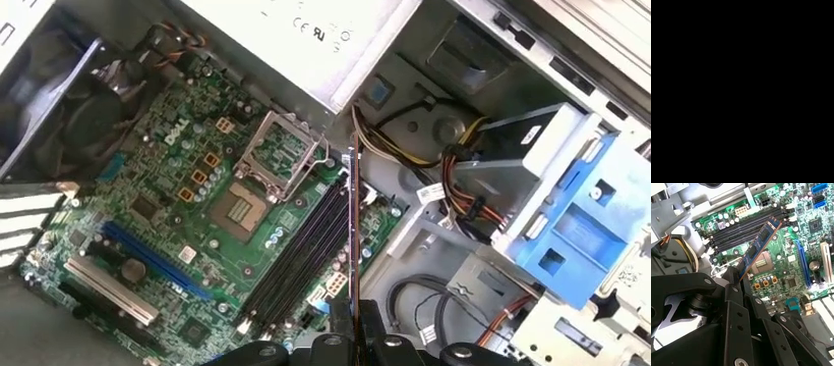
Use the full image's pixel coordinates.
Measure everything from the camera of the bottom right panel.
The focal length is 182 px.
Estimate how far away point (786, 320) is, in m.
0.12
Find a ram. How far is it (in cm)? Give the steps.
Location: (761, 242)
Opposite edges: (739, 273), (774, 222)
Apparent size = sqrt((774 - 739)^2 + (273 - 222)^2) = 62 px
True size: about 4.7 cm
Depth = focal length * true size / apparent size = 182 * 4.7 / 62 = 13.8 cm
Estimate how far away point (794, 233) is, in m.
0.32
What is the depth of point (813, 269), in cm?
35.0
